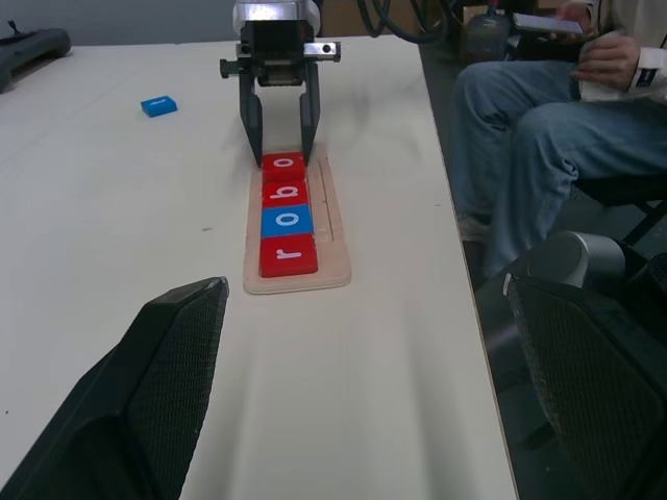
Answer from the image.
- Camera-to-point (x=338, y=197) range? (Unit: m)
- Point (x=338, y=197) has a depth from the camera of 0.29 m.
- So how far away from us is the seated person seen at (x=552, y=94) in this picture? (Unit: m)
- Relative to the camera, the seated person seen at (x=552, y=94) sits at a depth of 0.95 m.
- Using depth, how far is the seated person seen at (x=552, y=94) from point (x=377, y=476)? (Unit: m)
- Taking depth into account, the seated person seen at (x=552, y=94) and point (x=377, y=476) are 1.04 m apart.
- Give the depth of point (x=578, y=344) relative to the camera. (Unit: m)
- The camera depth at point (x=578, y=344) is 0.07 m.
